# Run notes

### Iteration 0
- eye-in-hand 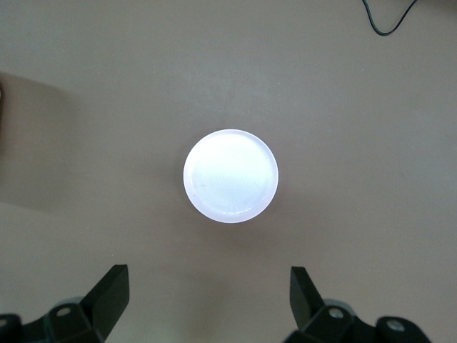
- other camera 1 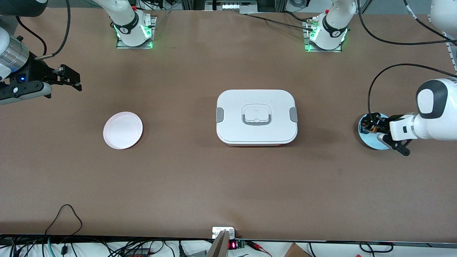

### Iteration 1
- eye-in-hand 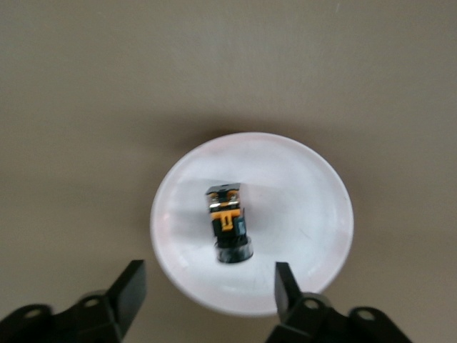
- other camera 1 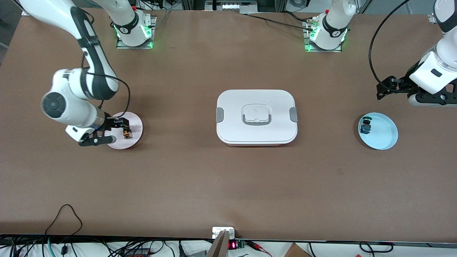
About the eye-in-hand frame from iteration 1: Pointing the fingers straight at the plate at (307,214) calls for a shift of eight centimetres right and one centimetre up.
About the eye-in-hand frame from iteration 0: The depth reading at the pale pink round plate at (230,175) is fifty-five centimetres.
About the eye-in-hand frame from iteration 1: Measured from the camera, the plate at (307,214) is twenty-six centimetres away.
